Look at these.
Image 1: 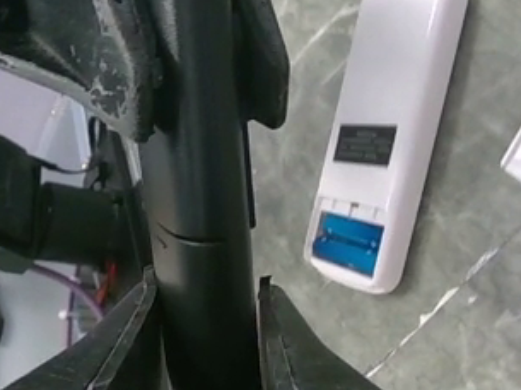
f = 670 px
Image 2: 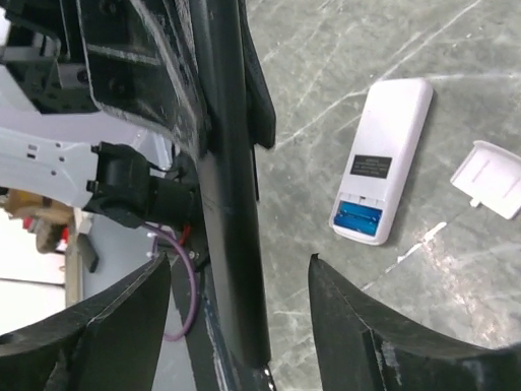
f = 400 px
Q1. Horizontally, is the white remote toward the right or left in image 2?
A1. right

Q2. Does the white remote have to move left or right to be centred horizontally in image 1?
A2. left

